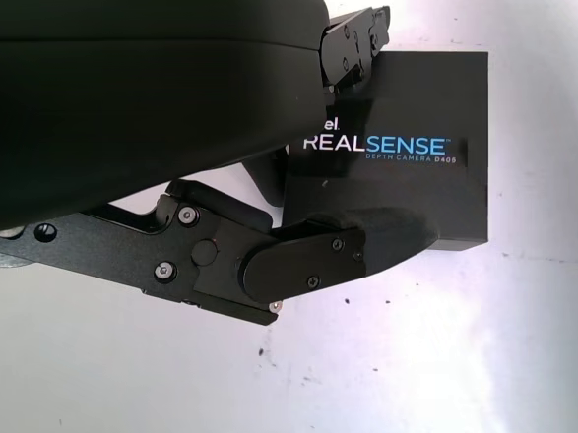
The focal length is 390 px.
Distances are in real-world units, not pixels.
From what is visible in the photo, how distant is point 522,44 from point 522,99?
3.2 cm

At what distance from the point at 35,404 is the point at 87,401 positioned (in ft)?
0.109

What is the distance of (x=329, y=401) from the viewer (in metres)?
0.201

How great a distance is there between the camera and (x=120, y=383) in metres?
0.220

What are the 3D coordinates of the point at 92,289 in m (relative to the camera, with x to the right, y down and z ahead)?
(-0.118, 0.044, 0.231)

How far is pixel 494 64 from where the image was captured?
0.692 feet

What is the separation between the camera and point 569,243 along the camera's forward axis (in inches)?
7.61

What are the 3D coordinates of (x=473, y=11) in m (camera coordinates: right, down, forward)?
(0.104, -0.116, 0.214)

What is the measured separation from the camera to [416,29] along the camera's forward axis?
21.8 centimetres

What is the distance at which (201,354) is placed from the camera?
0.214m

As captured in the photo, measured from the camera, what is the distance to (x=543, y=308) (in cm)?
19.1

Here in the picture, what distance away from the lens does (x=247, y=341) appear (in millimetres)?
211

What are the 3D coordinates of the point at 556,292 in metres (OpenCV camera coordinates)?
(0.134, 0.038, 0.191)

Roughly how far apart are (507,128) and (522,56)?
0.042 meters

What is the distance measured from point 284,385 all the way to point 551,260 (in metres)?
0.152

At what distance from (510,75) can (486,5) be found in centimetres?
4.3

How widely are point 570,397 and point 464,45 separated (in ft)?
0.620

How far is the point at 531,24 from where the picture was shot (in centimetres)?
21.0
